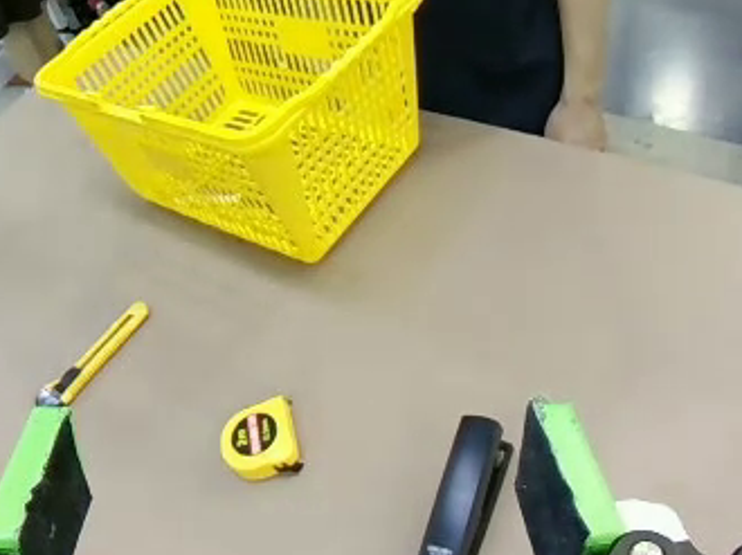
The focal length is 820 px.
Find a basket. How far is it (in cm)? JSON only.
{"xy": [243, 86], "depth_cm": 99.4}
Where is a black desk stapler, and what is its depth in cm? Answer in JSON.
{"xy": [480, 457], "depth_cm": 51.0}
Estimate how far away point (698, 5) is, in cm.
244.2
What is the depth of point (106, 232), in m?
0.91
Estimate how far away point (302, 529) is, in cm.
56.2
